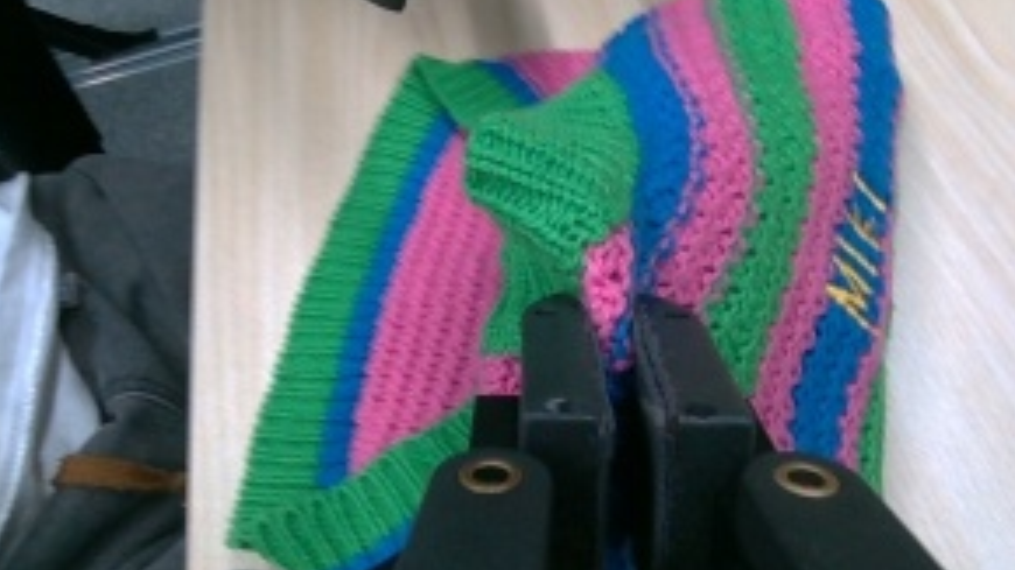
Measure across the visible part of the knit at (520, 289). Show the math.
Physical size ≈ 14.5 cm
Edge pixels: (287, 336), (892, 216)
Size in pixels = √((892 - 287)² + (336 - 216)²) = 617 px
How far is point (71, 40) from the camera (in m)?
1.245
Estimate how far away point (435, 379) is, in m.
0.184
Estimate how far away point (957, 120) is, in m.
0.197
